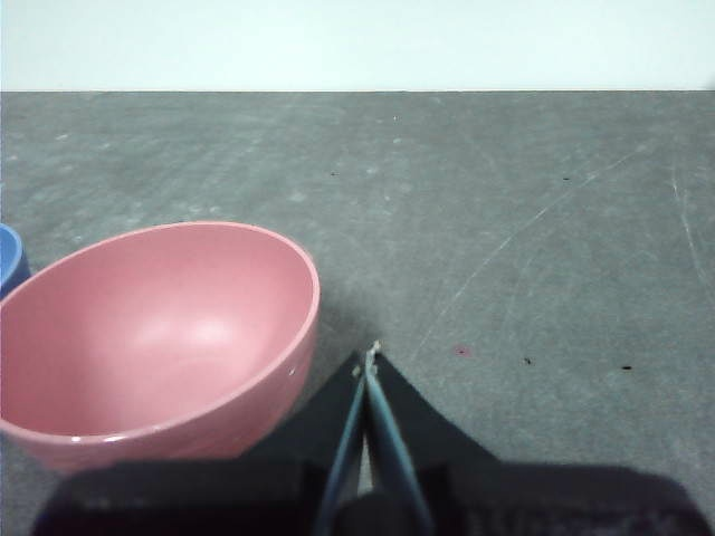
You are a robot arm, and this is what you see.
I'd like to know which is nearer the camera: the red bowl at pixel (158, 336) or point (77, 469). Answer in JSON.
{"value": "point (77, 469)"}
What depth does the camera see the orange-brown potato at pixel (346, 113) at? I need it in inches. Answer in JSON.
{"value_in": null}
